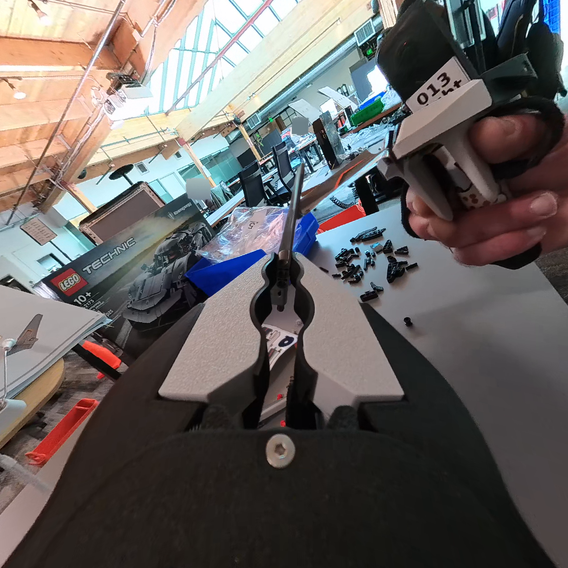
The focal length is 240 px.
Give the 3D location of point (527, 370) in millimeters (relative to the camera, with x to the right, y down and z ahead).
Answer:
(188, 67, 192)

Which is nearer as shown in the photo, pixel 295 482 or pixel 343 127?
pixel 295 482

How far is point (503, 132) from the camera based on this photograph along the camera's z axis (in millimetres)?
123

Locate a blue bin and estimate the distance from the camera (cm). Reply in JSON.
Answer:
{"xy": [230, 270], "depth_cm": 52.8}

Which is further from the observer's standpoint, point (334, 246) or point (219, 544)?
point (334, 246)

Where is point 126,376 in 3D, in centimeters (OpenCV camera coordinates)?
(-4.4, 2.5, 6.8)

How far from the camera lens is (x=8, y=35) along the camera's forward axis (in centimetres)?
270.7

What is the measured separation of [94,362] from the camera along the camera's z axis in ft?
5.577

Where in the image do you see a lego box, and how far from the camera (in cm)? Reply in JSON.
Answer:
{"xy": [123, 273], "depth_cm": 52.2}

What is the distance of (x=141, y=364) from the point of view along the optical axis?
7.1 cm

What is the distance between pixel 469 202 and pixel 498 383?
5.64 inches

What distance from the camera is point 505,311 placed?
0.236 metres

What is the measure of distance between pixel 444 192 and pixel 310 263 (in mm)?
120

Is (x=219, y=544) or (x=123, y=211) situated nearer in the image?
(x=219, y=544)

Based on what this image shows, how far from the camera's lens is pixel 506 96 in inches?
5.03

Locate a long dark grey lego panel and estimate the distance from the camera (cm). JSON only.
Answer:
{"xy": [292, 210], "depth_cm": 12.9}

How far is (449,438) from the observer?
5.5cm

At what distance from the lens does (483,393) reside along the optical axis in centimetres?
19.5

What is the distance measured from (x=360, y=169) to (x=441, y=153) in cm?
5.2

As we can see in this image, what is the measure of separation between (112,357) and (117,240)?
269.2cm
